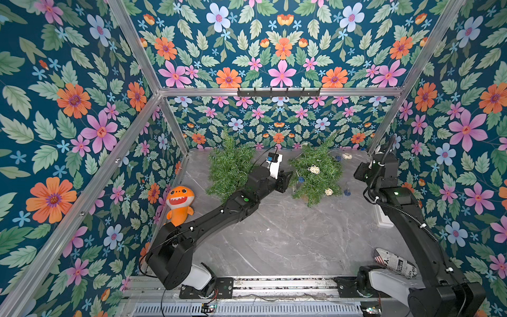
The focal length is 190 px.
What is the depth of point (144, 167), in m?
0.882
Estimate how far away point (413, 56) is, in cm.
84.5
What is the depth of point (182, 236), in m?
0.449
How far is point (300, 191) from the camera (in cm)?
89.7
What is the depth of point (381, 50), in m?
0.819
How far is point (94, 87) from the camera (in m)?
0.631
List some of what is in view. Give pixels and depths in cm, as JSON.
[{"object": "black hook rail", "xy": [271, 93], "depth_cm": 92.9}]
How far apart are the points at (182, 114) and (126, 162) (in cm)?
40.7
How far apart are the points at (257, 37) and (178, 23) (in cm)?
30.4
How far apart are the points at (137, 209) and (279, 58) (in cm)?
90.4
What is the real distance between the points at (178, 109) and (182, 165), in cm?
35.1
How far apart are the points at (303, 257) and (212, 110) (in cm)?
85.5
